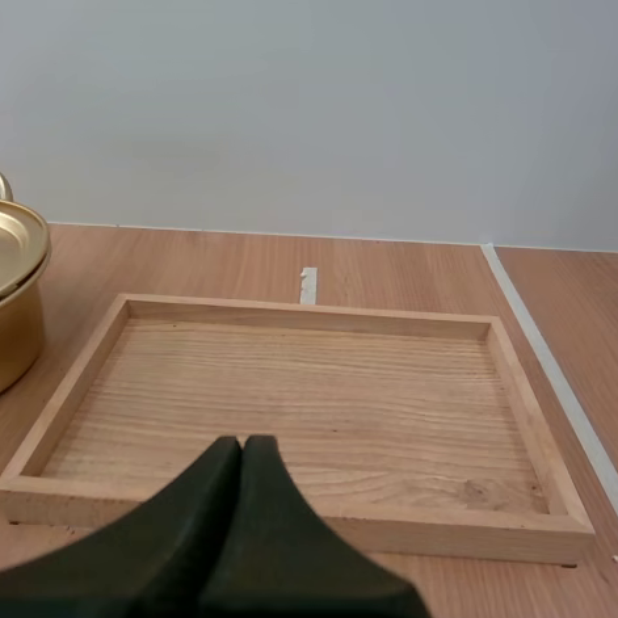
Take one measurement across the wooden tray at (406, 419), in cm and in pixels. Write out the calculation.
Physical span ~ 26.2 cm
Edge pixels: (46, 408), (554, 442)
Span in pixels = sqrt((554 - 46)**2 + (442 - 408)**2) = 509 px
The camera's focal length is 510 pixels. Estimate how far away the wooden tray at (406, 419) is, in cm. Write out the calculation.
Distance = focal length * physical span / span in pixels = 510 * 26.2 / 509 = 26.3 cm
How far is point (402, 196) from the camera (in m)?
0.456
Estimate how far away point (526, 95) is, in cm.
39.9
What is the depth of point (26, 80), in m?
0.410
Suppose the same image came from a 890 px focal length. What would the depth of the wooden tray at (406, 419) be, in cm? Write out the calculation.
Distance = focal length * physical span / span in pixels = 890 * 26.2 / 509 = 45.8 cm
